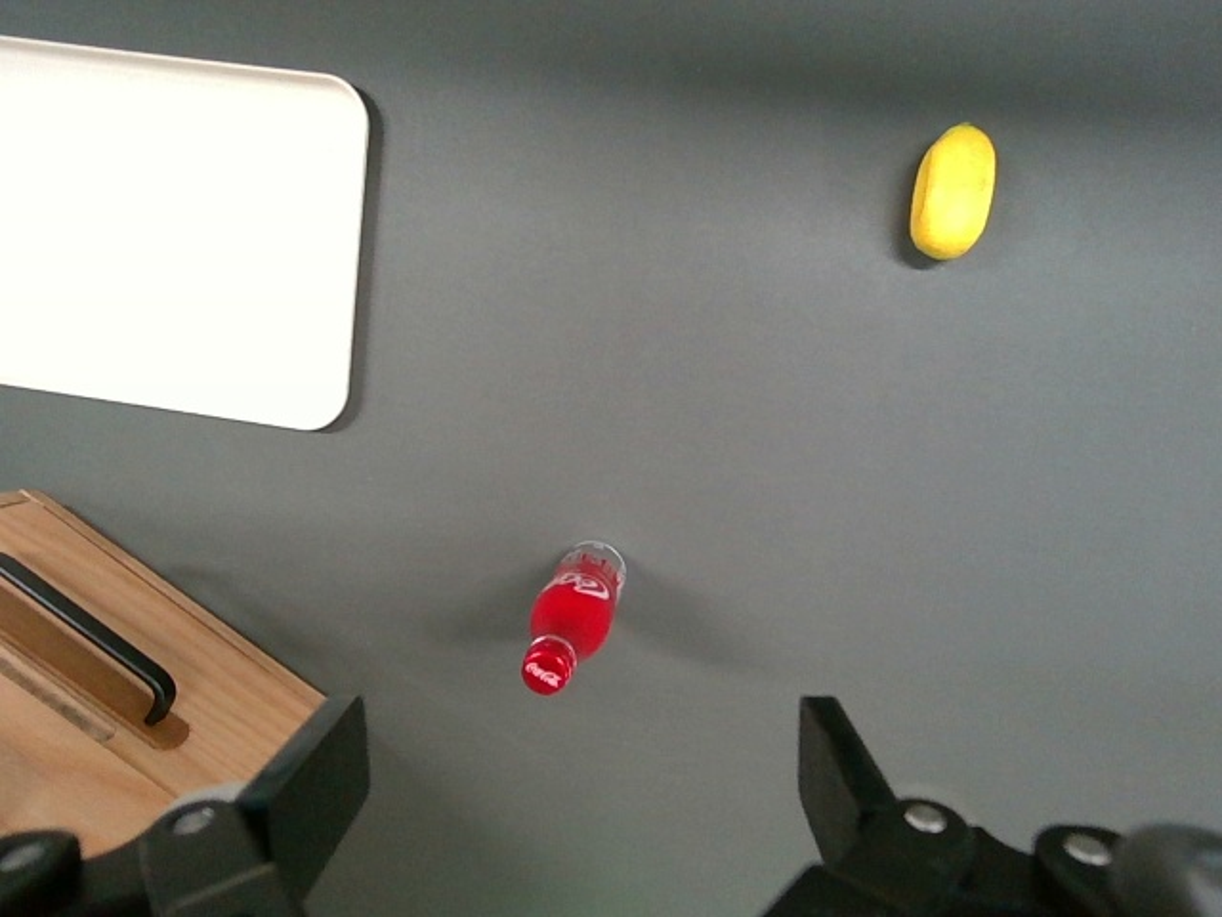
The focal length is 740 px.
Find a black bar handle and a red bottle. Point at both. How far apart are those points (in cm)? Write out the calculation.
Black bar handle: pixel (14, 572), depth: about 50.5 cm
Red bottle: pixel (575, 606), depth: about 47.0 cm
Offset in the image plane: about 39.1 cm
Depth offset = 50.5 - 47.0 = 3.5 cm
Straight-line distance = sqrt(offset in the image plane^2 + depth offset^2) = sqrt(39.1^2 + 3.5^2) = 39.3 cm
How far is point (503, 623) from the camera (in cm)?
61.1
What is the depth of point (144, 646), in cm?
55.9
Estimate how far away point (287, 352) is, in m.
0.59
